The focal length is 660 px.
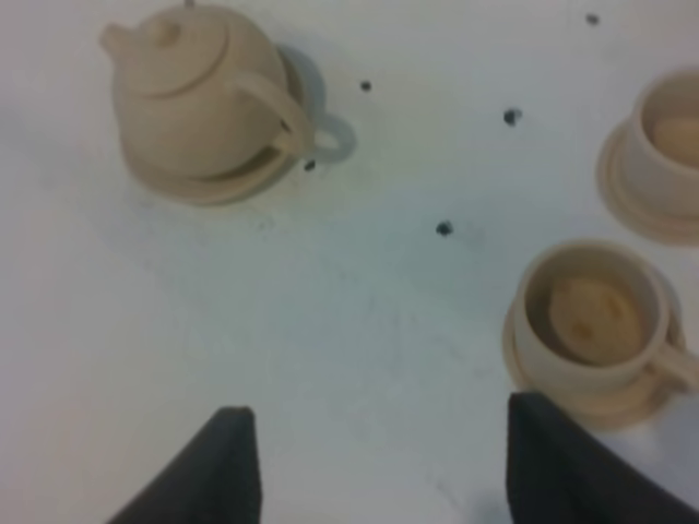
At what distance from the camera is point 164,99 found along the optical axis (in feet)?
1.01

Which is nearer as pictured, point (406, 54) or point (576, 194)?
point (576, 194)

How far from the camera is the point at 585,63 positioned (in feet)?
1.16

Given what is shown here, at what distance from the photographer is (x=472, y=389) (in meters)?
0.30

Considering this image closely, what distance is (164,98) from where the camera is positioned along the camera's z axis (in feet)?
1.01

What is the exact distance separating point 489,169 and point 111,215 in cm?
21.1

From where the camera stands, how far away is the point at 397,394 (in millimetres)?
302

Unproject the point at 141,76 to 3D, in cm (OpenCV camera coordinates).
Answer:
(-9.7, -8.9, 31.3)

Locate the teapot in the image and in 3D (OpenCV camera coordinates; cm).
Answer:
(187, 92), at (-7.4, -8.0, 30.5)

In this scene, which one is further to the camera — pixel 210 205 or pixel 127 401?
pixel 210 205

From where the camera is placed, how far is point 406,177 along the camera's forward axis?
0.35 metres

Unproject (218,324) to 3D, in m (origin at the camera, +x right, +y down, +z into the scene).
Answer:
(-0.066, 0.030, 0.335)

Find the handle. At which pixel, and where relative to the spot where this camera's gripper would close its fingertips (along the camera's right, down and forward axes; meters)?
(279,109), offset (-0.037, -0.103, 0.186)

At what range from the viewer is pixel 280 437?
306mm

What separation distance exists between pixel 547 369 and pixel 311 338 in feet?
0.38

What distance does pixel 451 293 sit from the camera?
31.7 cm

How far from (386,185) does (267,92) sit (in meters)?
0.08

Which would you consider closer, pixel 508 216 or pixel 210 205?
pixel 508 216

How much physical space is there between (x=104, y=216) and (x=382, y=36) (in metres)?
0.19
